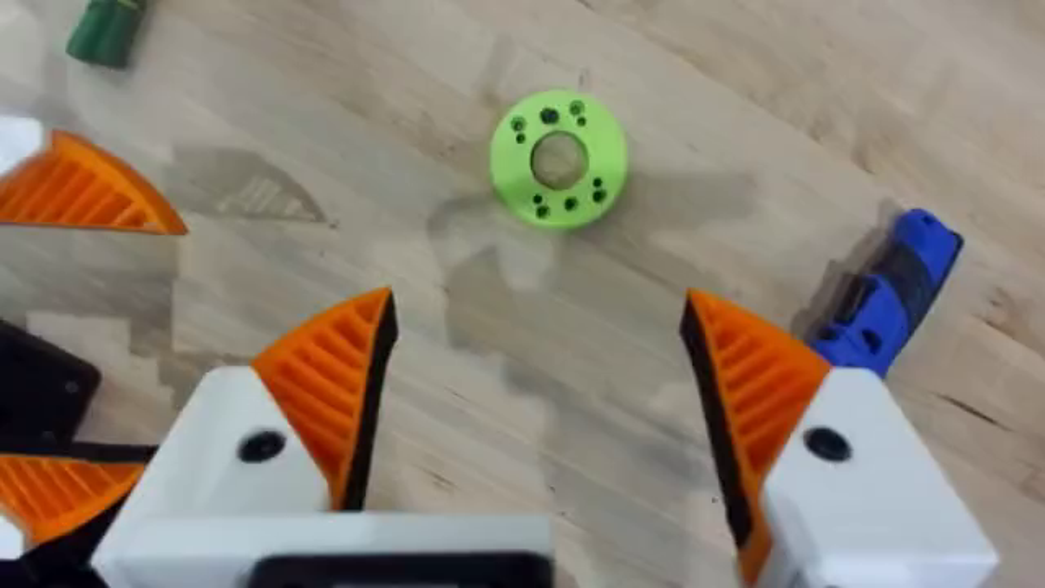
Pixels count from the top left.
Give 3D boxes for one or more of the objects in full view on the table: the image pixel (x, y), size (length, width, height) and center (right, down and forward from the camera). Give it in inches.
1. green ring: [529, 120], [3.4, 3.4, 0.8], [0.9, -3.5, 15.6] in
2. blue utility knife: [882, 307], [4.4, 1.9, 1.4], [9.5, 0.0, 15.9] in

